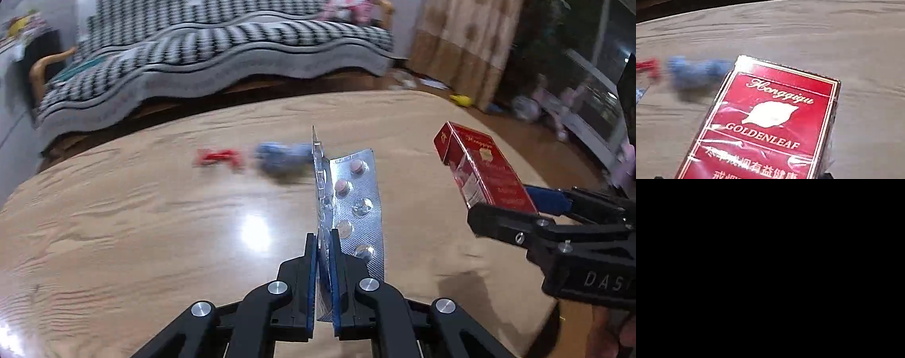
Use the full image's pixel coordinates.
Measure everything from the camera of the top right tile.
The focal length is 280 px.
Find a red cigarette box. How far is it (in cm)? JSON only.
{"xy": [755, 152], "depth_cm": 11.3}
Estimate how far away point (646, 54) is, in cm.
40.5
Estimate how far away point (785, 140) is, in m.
0.12
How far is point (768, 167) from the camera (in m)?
0.11
